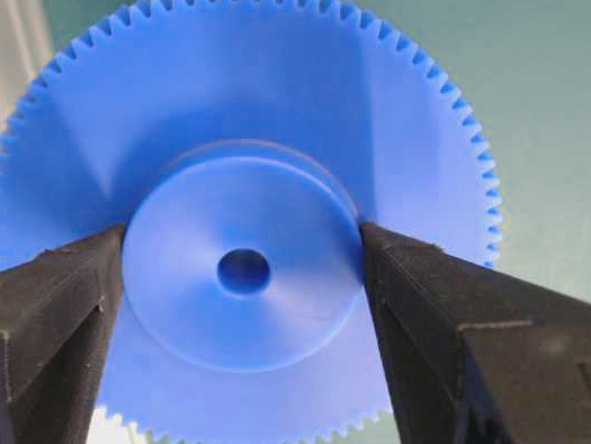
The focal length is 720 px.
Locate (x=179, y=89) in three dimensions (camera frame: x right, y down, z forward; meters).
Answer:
(-0.027, -0.031, 0.165)

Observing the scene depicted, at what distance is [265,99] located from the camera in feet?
0.547

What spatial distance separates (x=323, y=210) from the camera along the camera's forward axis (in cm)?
16.2

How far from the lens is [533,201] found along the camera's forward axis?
0.298 meters

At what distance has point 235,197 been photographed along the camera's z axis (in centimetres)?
16.1

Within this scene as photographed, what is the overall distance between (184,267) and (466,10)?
0.162 meters

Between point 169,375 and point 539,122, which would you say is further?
point 539,122

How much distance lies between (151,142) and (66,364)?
0.191 feet

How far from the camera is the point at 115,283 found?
0.527 feet

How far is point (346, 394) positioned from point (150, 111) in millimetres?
88

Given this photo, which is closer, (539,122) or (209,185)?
(209,185)

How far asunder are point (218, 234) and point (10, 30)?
13.9 centimetres

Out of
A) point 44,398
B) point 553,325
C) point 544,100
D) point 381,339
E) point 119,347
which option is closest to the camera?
point 553,325

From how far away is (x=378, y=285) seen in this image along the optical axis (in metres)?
0.154

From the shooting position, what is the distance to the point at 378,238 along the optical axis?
0.497 ft

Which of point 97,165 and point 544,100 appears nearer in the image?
point 97,165

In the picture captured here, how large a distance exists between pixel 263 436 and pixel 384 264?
74 millimetres

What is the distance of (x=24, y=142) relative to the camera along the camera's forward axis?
0.549 feet

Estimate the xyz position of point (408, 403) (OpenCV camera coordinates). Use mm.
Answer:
(21, 34, 138)

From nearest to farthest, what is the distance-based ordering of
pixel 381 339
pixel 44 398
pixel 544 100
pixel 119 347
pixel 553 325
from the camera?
pixel 553 325 < pixel 44 398 < pixel 381 339 < pixel 119 347 < pixel 544 100

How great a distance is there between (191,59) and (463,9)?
0.141 meters

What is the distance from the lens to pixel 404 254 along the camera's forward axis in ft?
0.454

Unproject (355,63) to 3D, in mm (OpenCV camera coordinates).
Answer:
(14, -36, 165)
